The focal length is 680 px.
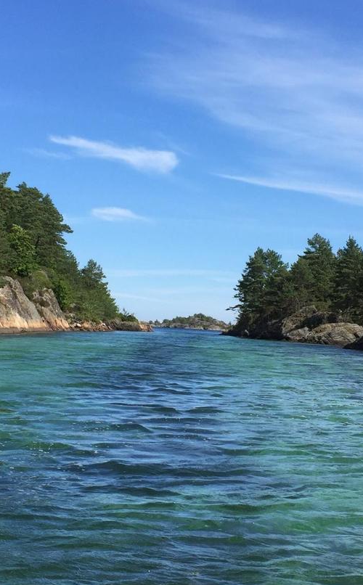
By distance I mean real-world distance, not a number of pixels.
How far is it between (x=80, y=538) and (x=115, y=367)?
2872cm

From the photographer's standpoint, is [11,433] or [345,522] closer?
[345,522]

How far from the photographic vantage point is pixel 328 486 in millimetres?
10410

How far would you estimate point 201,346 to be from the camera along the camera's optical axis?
7736 centimetres

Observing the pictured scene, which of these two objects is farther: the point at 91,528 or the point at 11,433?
the point at 11,433

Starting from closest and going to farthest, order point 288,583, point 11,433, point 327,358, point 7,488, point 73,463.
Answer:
point 288,583, point 7,488, point 73,463, point 11,433, point 327,358

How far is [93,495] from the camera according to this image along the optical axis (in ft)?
30.7

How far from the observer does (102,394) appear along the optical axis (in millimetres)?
22791

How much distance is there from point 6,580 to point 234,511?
141 inches

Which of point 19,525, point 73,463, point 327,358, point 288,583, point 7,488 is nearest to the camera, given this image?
point 288,583

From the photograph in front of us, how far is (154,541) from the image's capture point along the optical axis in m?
7.48

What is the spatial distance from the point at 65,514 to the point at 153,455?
14.1ft

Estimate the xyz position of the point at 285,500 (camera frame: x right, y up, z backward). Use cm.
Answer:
(146, -293, -952)

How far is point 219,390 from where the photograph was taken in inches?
1044

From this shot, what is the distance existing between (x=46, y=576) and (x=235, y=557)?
2.01 m

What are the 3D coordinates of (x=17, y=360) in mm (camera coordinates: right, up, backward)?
(-8457, -3547, -35301)

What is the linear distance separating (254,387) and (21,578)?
22315mm

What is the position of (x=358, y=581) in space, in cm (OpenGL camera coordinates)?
(171, -280, -652)

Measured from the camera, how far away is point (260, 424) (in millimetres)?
17084

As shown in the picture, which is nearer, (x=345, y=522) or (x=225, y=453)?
(x=345, y=522)

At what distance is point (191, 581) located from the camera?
632cm

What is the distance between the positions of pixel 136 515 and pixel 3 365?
2411 centimetres

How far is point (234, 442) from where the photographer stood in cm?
1433
